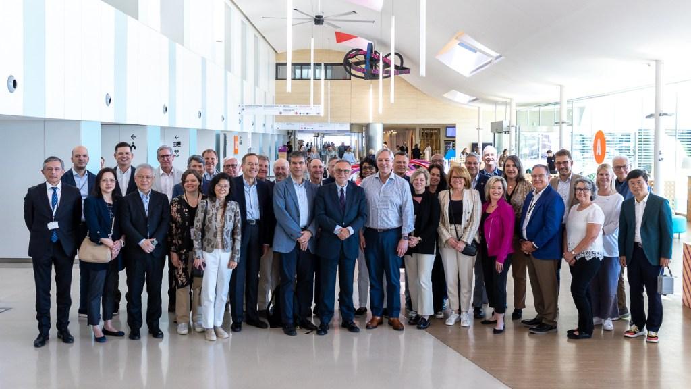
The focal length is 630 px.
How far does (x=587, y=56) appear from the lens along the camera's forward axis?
12.4 metres

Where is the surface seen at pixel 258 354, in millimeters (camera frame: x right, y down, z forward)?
(-729, 1341, 5312)

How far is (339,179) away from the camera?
589cm

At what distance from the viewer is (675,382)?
4750 mm

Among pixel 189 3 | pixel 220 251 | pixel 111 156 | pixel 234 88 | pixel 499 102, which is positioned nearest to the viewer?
pixel 220 251

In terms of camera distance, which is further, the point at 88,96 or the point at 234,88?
the point at 234,88

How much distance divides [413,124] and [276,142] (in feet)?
24.1

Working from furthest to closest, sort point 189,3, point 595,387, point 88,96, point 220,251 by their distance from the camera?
point 189,3, point 88,96, point 220,251, point 595,387

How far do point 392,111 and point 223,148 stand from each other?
14.4 meters

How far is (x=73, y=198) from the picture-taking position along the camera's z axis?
18.2 ft

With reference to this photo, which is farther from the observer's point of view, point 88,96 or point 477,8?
point 477,8

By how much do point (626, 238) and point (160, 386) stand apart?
428 cm

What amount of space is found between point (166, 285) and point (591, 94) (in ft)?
46.9

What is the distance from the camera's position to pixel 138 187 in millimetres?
5605

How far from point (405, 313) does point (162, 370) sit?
2816 mm

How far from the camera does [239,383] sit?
4.60 m

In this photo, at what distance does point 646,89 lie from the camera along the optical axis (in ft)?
51.8

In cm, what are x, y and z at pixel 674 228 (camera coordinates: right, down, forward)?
(584, 60, 1121)

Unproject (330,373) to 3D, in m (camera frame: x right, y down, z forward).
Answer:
(-0.11, 1.37, 4.86)

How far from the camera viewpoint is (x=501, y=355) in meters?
5.36

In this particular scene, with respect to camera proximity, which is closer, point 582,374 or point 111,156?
point 582,374

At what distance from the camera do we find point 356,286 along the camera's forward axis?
805cm

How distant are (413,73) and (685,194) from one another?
1545 centimetres
